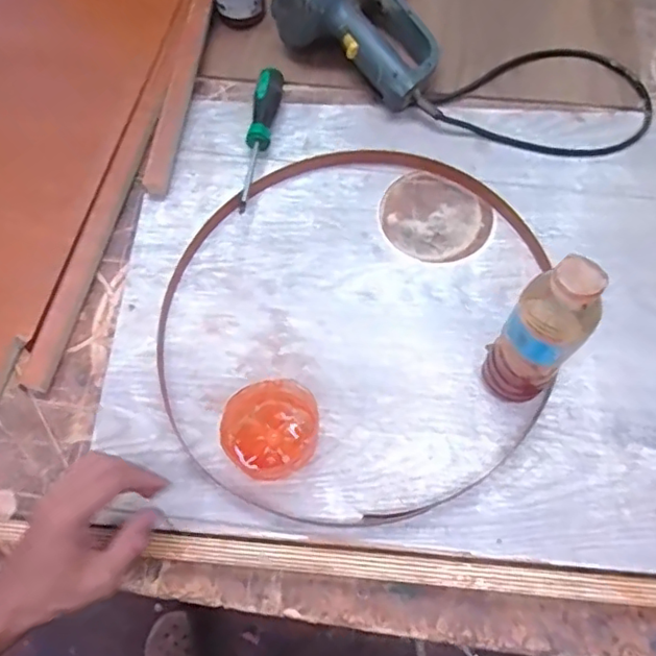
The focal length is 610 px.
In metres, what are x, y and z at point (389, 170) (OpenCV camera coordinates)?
(0.067, -0.173, 0.673)

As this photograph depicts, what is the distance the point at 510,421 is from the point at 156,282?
0.36m

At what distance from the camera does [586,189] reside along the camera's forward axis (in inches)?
25.85

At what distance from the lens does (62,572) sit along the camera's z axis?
16.15 inches

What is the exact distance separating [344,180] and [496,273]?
0.19m

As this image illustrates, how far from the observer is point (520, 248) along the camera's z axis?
0.63 m

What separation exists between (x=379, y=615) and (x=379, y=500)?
8.9 centimetres

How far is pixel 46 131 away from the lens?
66.9 centimetres

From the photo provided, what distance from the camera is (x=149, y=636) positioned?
119.3cm

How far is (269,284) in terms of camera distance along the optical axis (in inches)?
24.37

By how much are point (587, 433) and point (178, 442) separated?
36.3cm

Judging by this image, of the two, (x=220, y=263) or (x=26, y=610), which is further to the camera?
(x=220, y=263)

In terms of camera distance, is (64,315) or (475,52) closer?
(64,315)

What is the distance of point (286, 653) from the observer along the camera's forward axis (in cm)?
122.4

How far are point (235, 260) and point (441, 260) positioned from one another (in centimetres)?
21.1

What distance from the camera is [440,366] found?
58.1cm

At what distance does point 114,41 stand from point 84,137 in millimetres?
135

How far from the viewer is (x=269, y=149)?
2.210 ft

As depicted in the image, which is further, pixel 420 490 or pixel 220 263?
pixel 220 263

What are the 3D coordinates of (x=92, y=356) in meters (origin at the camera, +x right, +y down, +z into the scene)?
(-0.232, 0.028, 0.591)

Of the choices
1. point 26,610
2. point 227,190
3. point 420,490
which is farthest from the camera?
point 227,190

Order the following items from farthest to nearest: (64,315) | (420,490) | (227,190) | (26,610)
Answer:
(227,190)
(64,315)
(420,490)
(26,610)

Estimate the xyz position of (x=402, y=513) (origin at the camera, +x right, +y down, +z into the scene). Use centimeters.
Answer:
(6.2, 15.7, 52.8)
